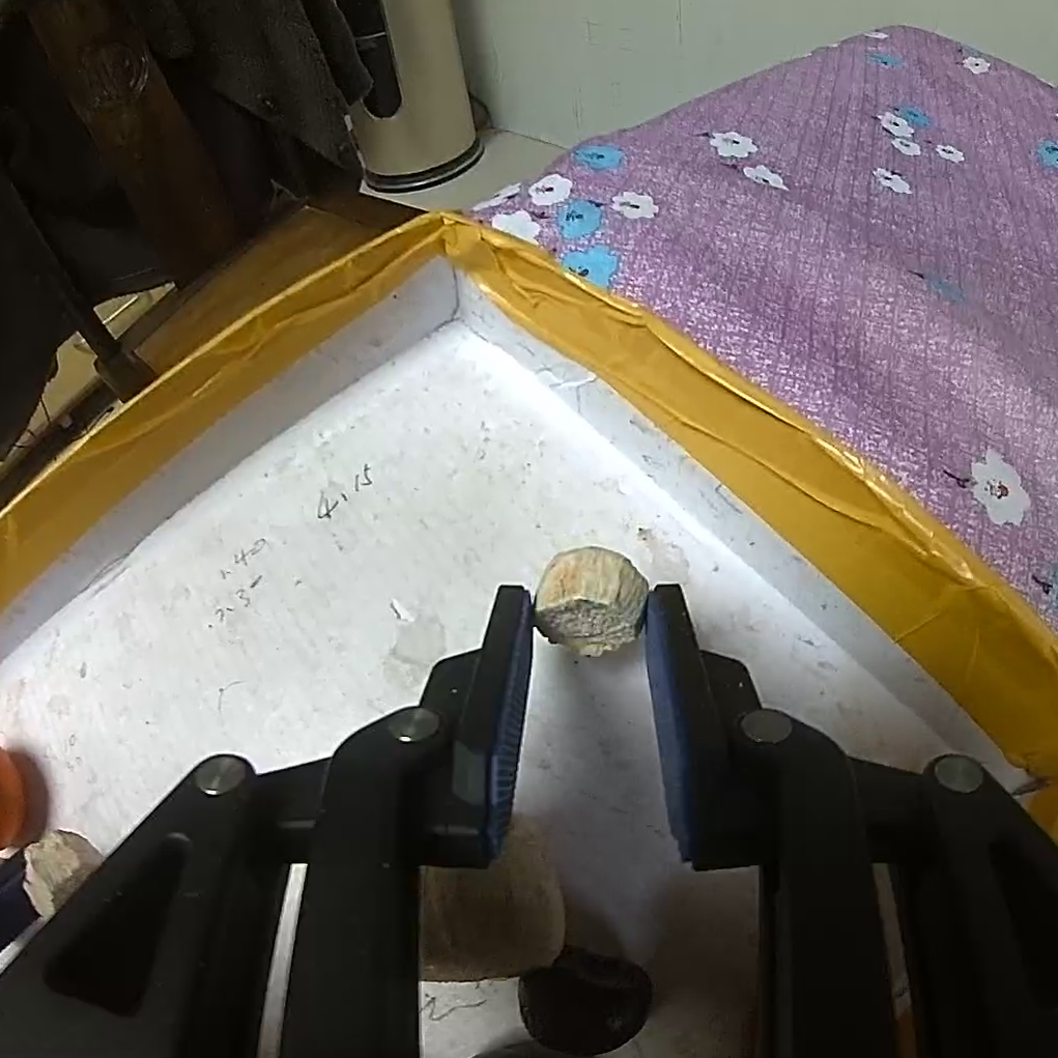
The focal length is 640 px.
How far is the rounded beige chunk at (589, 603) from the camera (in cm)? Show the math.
Physical span ≈ 2.1 cm
Edge pixels: (571, 648), (611, 550)
Span in pixels = √((611 - 571)² + (648 - 550)²) = 106 px
Depth = focal length · physical span / span in pixels = 640 · 2.1 / 106 = 12.7 cm
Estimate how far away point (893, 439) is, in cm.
16.3
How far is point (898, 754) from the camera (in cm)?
11.6
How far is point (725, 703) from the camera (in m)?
0.085
